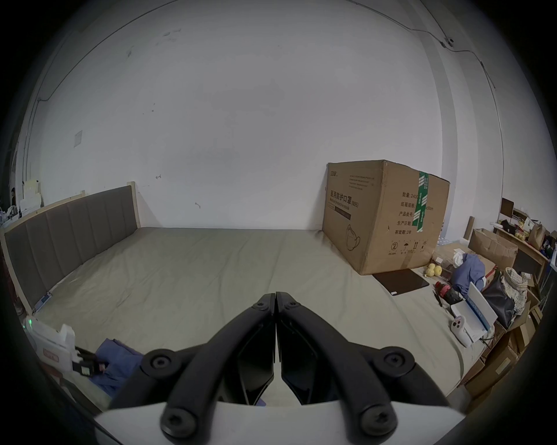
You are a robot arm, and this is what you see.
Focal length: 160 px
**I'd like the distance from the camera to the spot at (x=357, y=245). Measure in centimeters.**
70.8 centimeters

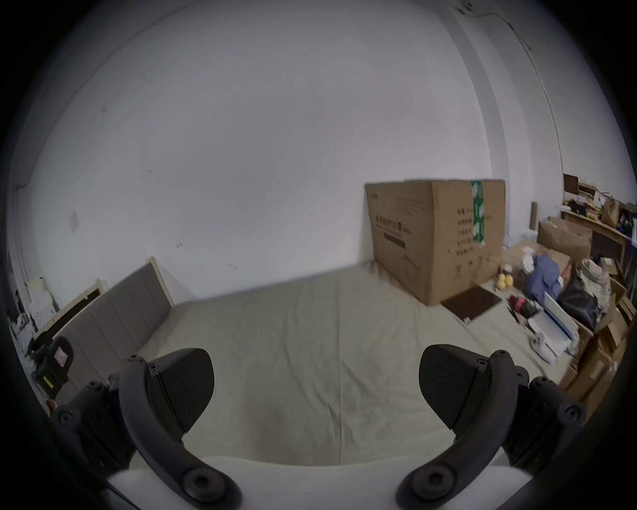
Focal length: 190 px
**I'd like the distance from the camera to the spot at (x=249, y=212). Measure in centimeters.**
104.4 centimeters

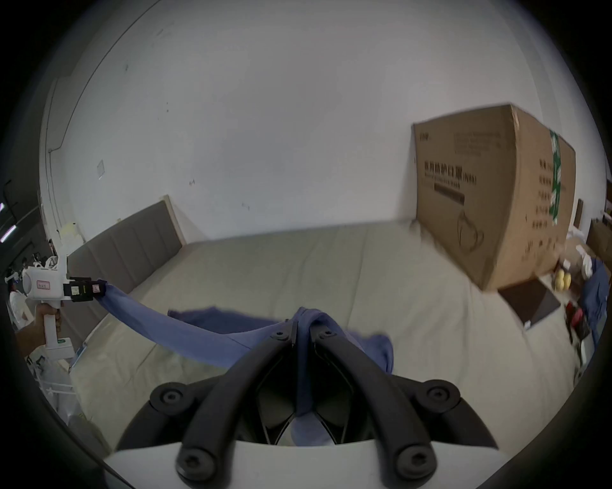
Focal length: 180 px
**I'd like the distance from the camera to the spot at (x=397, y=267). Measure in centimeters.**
51.1 centimeters

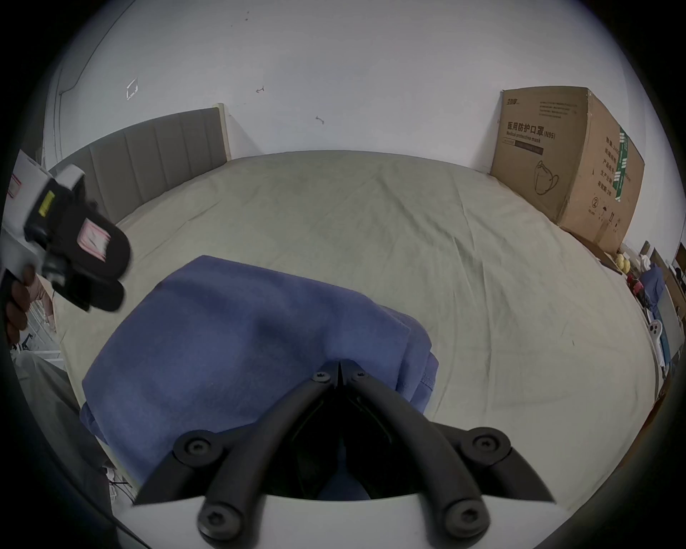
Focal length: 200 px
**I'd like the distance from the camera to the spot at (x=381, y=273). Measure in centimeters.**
20.5 centimeters

